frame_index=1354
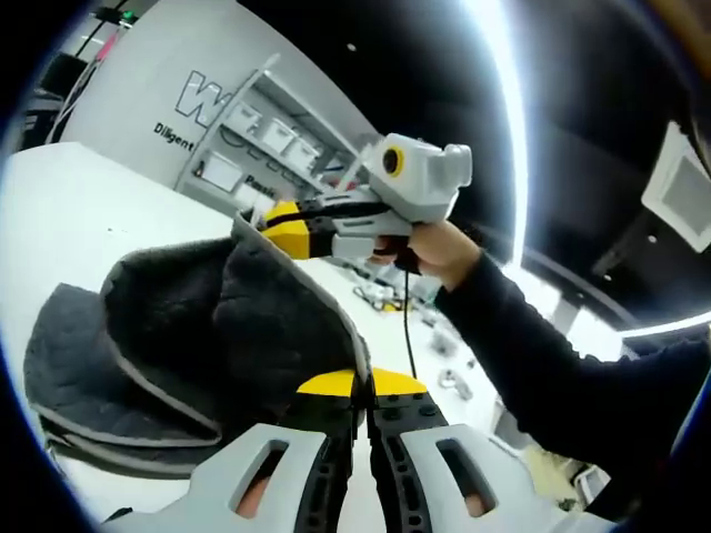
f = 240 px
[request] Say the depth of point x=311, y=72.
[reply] 2.12 m.
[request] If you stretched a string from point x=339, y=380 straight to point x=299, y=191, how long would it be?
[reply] 3.15 m.
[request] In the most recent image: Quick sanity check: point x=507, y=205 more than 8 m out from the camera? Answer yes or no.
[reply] No.
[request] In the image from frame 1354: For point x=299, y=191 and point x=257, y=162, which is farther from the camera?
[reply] Point x=299, y=191.
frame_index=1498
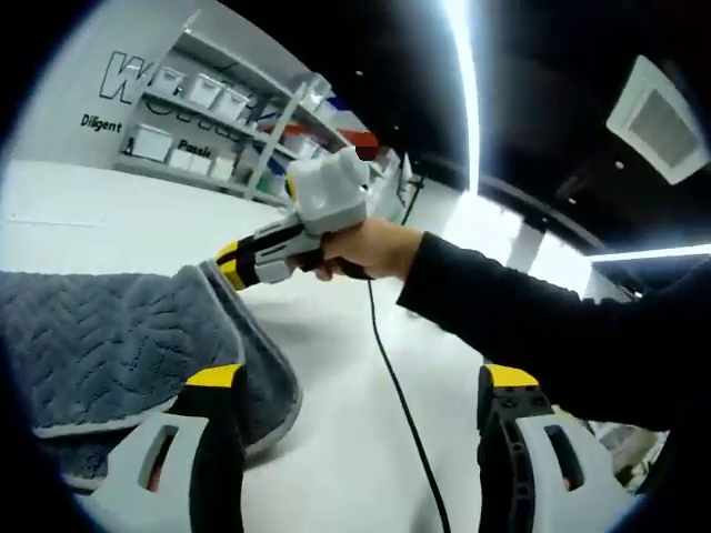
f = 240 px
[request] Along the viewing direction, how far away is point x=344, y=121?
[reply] 3.71 m.
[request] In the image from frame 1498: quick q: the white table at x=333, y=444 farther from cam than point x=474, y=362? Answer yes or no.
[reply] No.
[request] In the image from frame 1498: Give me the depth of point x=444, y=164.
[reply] 4.55 m.
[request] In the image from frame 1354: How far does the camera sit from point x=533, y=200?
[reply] 2.80 m.
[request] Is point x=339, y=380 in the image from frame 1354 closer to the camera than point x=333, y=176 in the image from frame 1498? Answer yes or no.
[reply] Yes.
